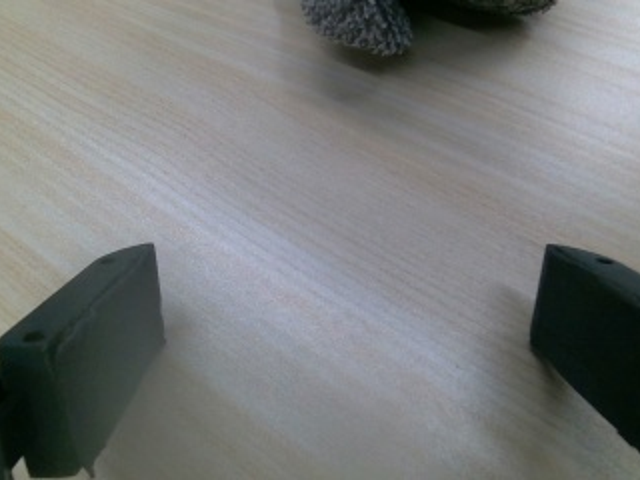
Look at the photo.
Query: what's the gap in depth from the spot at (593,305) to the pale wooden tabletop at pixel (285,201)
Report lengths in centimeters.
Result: 4.7 cm
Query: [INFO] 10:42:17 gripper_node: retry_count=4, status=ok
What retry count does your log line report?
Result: The log line reports a retry count of 4.
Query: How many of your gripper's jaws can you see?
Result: Two jaws.
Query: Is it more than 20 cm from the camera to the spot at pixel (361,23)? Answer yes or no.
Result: No
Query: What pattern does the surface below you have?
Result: Streaky wood grain.
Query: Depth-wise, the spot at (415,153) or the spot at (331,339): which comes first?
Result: The spot at (331,339)
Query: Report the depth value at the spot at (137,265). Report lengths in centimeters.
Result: 7.9 cm
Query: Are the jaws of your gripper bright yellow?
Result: No, the gripper's jaws are dark, close to black.
